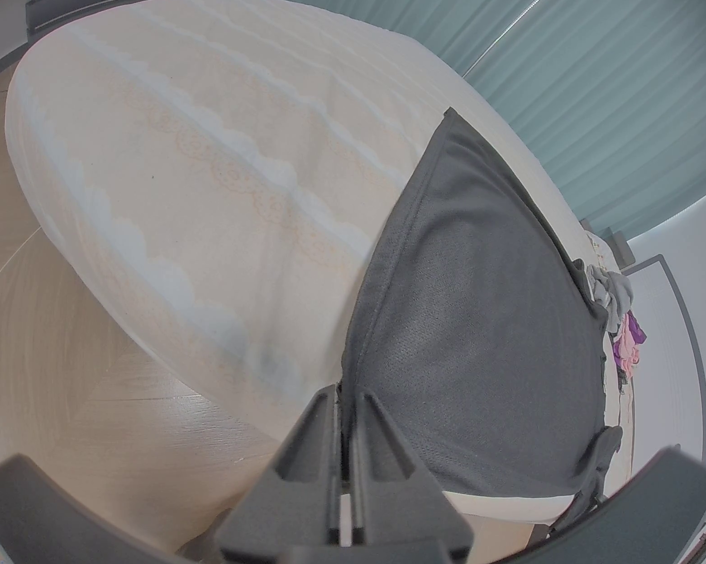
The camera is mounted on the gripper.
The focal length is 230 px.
Question: Q: distance between the point at <154, 432> and the point at <166, 203>?
(a) 106.6 centimetres
(b) 49.1 centimetres
Answer: b

Question: Q: distance between the point at <186, 97> and the point at <156, 195>?
(a) 3.7 centimetres
(b) 7.7 centimetres
(c) 1.8 centimetres
(d) 16.1 centimetres
Answer: b

Question: Q: distance between the point at <144, 364> and the point at <306, 350>?
(a) 47.2 centimetres
(b) 86.1 centimetres
Answer: a

Question: What's the depth to the point at <166, 203>?
(a) 18.3 centimetres
(b) 1.8 centimetres
(c) 3.9 centimetres
(d) 8.4 centimetres
Answer: d

Question: what is distance of the point at <186, 97> to the camera
(a) 14.3 centimetres
(b) 10.0 centimetres
Answer: b

Question: Can you tell how far the point at <306, 350> is from the camera?
(a) 9.9 centimetres
(b) 5.7 centimetres
Answer: a

Question: Is it the case that the point at <154, 432> is closer to the camera than the point at <264, 236>?
(a) No
(b) Yes
Answer: a

Question: How far back from the lens is the point at <156, 195>?
(a) 39.4 centimetres
(b) 3.8 centimetres
(c) 8.3 centimetres
(d) 18.0 centimetres
Answer: c

